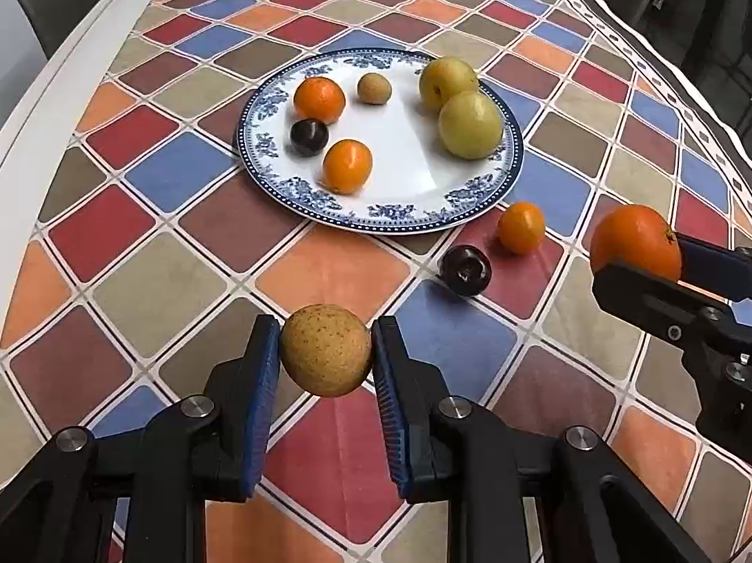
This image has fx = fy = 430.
Approaching the small speckled tan fruit near column 325, row 349 to sweep it apart from the dark plum: come at it from the left or right, in camera terms?
right
Swiping on a touchscreen showing this image from the dark plum straight over to the small speckled tan fruit near column 325, row 349, would the swipe go right or left?
left
Moving straight at a fixed speed, which of the small speckled tan fruit near column 325, row 349 or the dark plum would take the camera more seconds to touch?
the dark plum
Someone ordered these by distance from the lens, farthest first: the small speckled tan fruit near column 325, row 349, then the dark plum. Is that correct or wrong?
wrong
